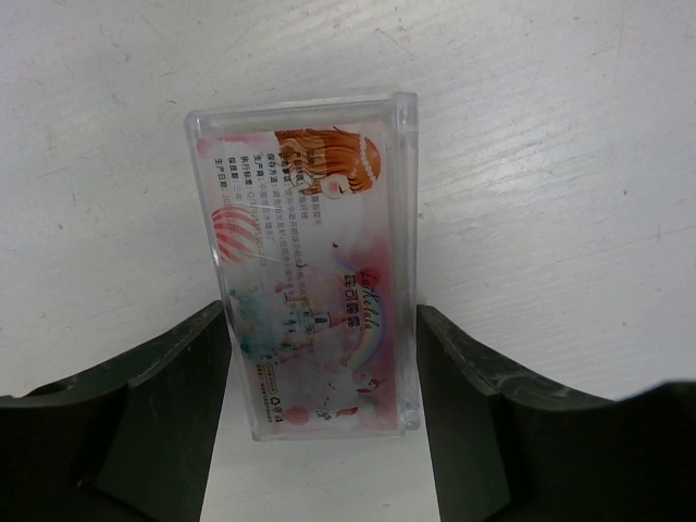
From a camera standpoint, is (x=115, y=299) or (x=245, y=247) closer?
(x=245, y=247)

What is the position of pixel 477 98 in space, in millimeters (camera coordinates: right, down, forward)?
(40, -48, 123)

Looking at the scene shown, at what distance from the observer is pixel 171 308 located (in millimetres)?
151

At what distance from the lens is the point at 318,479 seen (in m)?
0.18

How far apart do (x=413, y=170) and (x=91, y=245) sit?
0.11 m

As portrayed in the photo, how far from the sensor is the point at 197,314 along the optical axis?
0.13 m

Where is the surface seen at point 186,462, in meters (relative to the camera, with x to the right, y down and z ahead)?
(-0.037, 0.047, 0.102)

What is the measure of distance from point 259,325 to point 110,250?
0.06 meters

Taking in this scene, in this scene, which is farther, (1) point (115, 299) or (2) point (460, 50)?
(1) point (115, 299)

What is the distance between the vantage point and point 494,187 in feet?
0.44

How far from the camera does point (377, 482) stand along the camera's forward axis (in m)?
0.18

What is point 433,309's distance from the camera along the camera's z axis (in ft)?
0.45

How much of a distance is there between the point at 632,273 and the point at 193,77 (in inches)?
6.08

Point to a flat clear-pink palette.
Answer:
[310, 261]

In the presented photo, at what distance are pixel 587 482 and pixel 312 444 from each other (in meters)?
0.14

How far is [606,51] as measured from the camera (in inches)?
4.63

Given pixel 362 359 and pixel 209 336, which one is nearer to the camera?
pixel 209 336

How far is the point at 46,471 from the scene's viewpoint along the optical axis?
0.187ft
